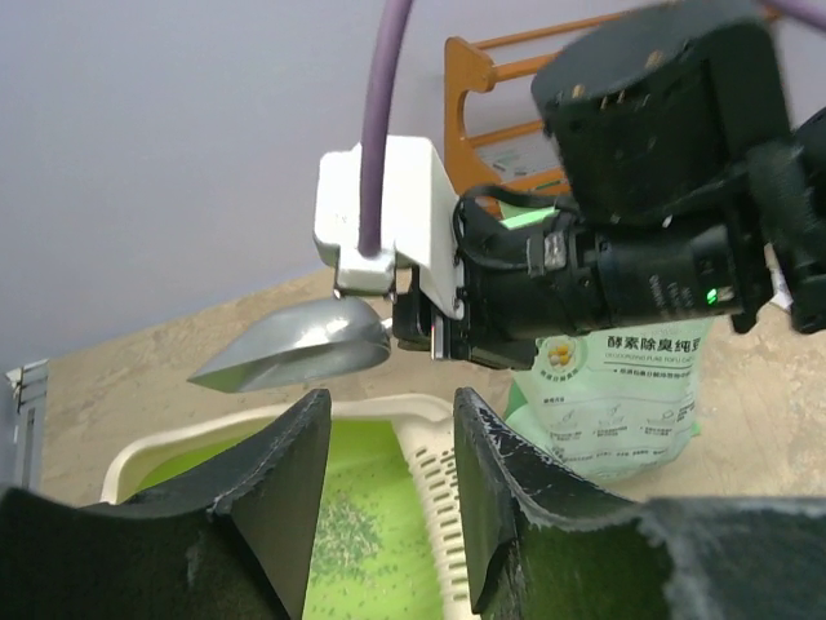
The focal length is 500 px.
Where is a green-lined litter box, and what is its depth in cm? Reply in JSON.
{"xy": [389, 552], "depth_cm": 51.1}
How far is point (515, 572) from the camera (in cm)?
6.4
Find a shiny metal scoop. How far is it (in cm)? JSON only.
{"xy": [323, 339], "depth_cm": 31.1}
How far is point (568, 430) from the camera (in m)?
0.446
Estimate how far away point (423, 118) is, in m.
0.717
